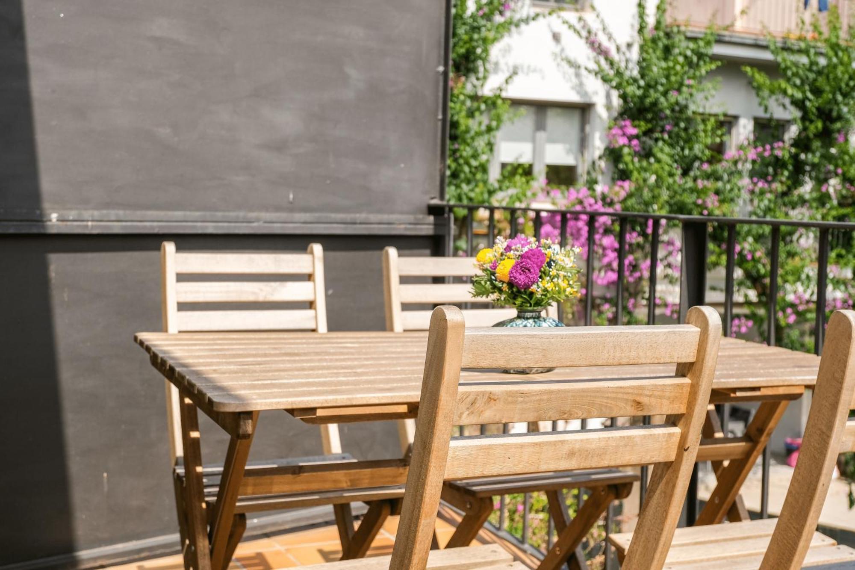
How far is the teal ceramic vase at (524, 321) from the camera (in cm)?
226.6
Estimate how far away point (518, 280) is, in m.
2.25
